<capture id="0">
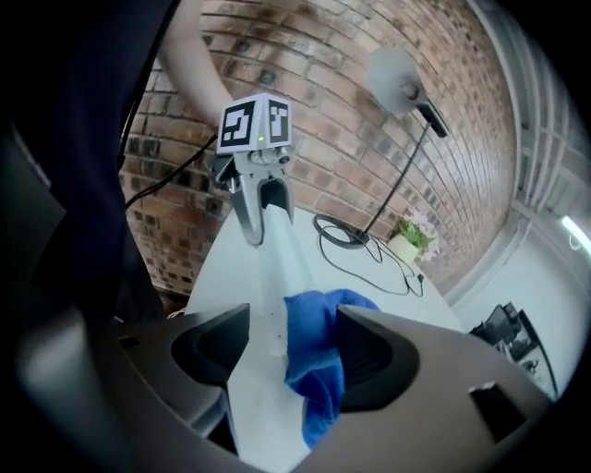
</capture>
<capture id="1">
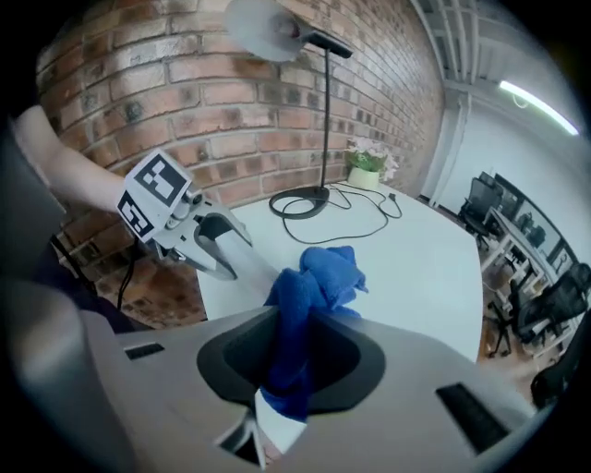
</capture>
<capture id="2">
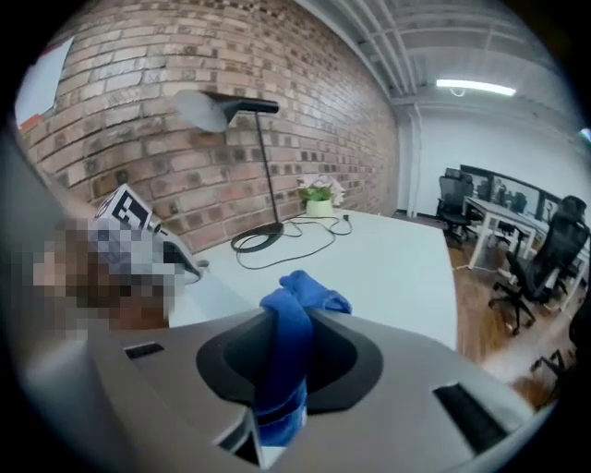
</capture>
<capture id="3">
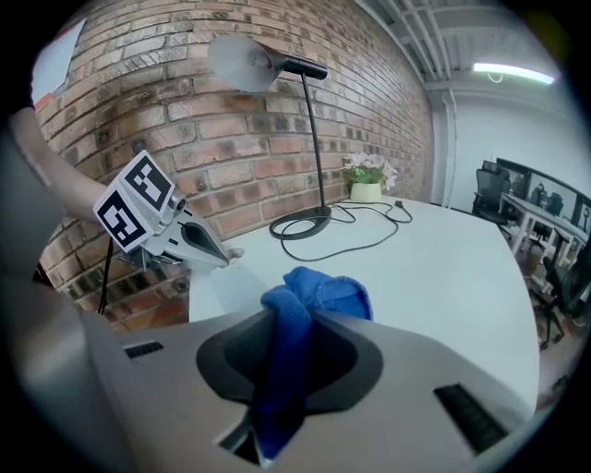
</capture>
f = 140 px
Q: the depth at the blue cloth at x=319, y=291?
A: 10.7 centimeters
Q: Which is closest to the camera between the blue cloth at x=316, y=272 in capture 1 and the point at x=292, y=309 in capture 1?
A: the point at x=292, y=309 in capture 1
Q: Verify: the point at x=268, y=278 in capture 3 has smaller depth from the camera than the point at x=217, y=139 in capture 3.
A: yes
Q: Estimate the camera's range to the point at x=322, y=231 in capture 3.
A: 33.4 centimeters
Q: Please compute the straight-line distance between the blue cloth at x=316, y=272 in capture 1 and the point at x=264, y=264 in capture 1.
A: 8.7 centimeters
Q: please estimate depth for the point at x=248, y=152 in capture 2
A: 44.2 centimeters
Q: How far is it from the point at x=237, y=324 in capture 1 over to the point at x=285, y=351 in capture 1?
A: 4.6 centimeters
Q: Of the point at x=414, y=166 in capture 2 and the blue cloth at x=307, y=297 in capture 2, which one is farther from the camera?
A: the point at x=414, y=166 in capture 2
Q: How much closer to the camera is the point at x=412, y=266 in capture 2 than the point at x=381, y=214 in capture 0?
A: 22.3 centimeters
